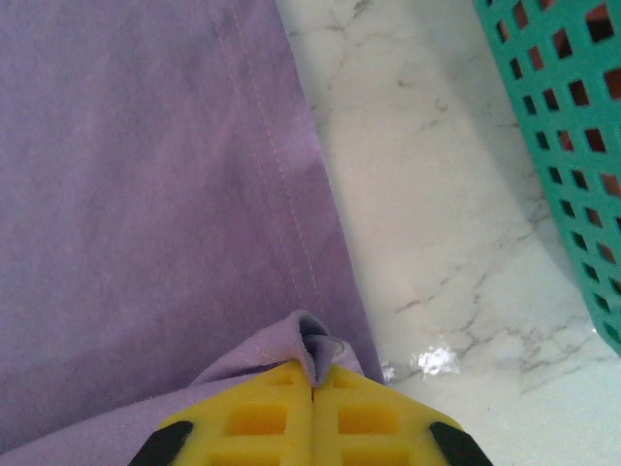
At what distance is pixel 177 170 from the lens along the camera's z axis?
4.89 inches

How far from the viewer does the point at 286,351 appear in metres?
0.106

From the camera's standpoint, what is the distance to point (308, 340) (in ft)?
0.342

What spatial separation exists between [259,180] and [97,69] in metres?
0.061

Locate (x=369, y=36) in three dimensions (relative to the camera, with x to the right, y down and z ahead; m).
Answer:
(0.019, -0.063, 0.121)

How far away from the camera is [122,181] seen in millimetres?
124

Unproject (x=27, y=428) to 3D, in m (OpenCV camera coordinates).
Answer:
(-0.100, 0.068, 0.134)

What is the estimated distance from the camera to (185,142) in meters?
0.123

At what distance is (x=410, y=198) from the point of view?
0.128m

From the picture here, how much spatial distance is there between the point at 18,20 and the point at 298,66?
8.7 cm

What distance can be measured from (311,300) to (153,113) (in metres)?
0.080

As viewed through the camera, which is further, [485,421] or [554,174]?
[485,421]

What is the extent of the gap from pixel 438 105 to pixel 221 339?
10.7cm

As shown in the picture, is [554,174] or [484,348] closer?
[554,174]

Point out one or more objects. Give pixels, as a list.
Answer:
- teal mesh basket (553,126)

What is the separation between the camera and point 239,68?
4.75 inches

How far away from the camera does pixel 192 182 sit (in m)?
0.125
